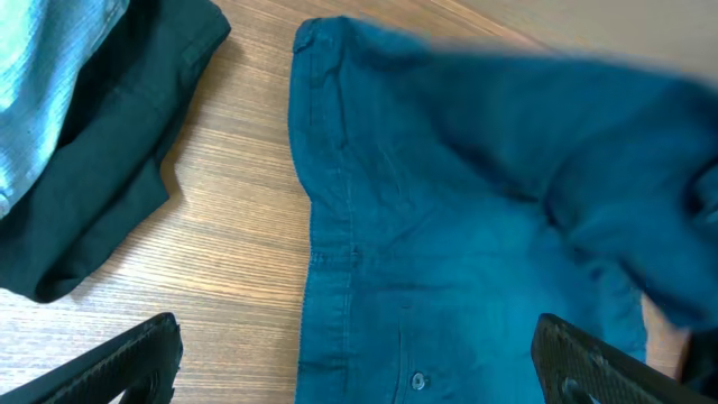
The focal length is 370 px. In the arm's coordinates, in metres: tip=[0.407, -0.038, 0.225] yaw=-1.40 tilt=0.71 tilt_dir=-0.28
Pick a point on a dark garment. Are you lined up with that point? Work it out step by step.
Dark garment: at (98, 191)
Spot straight below the gripper: (260, 283)
Gap right in the picture ≈ -0.116 m
Gap up in the picture ≈ 0.064 m
Picture right, in the arm's axes = (cos(yaw), sin(yaw)) = (cos(-1.40), sin(-1.40)) = (0.170, -0.985)
Picture up, in the arm's axes = (-sin(yaw), cos(yaw)) = (0.985, 0.170)
Move = gap right · picture right + gap up · picture up = -0.116 · (0.170, -0.985) + 0.064 · (0.985, 0.170) = (0.043, 0.125) m
Target = tip + move = (0.407, -0.038) + (0.043, 0.125) = (0.450, 0.087) m
Distance to move = √(0.043² + 0.125²) = 0.132 m
Lined up (within 0.02 m)? 0.132 ≥ 0.02, so no
